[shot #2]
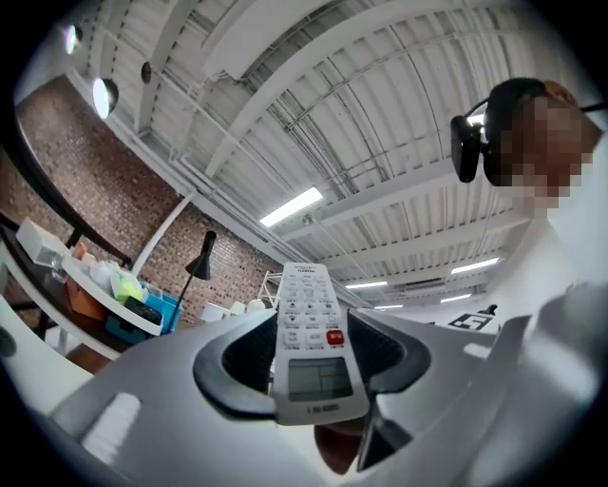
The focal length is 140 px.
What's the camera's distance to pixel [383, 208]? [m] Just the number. 2.32
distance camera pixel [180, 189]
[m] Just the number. 2.00
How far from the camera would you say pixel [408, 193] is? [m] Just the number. 1.70
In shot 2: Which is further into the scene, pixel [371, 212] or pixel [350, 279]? pixel [350, 279]
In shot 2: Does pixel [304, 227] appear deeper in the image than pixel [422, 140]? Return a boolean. true
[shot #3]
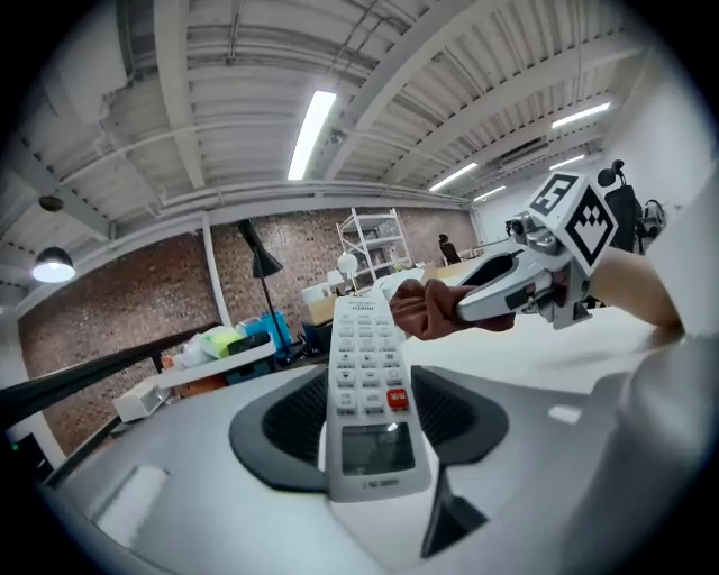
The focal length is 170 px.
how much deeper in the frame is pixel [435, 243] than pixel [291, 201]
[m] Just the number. 2.12
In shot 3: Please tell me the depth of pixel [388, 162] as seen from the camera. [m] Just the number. 2.94
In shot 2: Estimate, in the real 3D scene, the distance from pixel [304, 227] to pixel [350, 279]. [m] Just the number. 3.25
